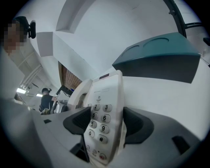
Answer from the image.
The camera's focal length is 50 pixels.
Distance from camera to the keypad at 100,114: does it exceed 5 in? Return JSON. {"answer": false}
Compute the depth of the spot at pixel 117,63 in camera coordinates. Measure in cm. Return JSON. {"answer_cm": 17.1}
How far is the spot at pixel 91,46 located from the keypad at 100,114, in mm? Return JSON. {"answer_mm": 402}
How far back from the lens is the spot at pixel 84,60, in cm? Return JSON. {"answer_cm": 42.2}
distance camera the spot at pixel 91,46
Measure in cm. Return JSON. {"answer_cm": 30.8}
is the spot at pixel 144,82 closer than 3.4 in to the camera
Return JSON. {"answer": false}
